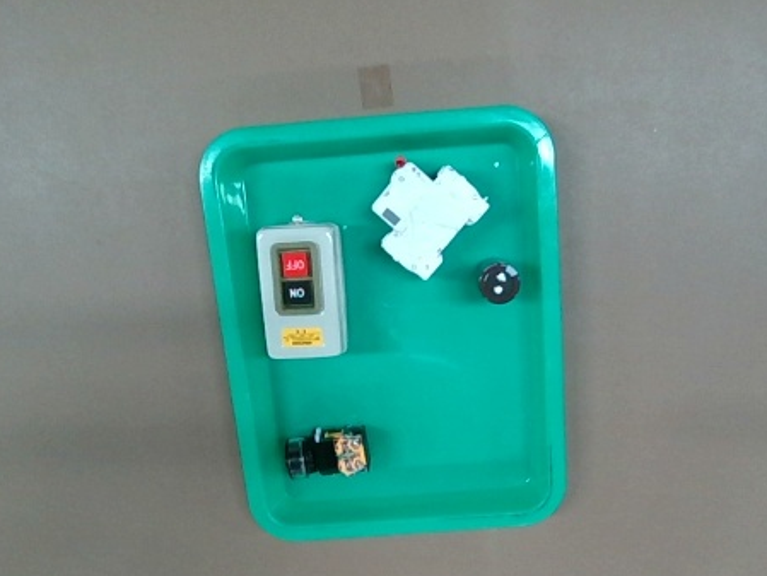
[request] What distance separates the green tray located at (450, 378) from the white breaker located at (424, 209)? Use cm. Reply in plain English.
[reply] ~14.3 cm
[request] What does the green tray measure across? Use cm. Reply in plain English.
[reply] Looks like 26.1 cm.
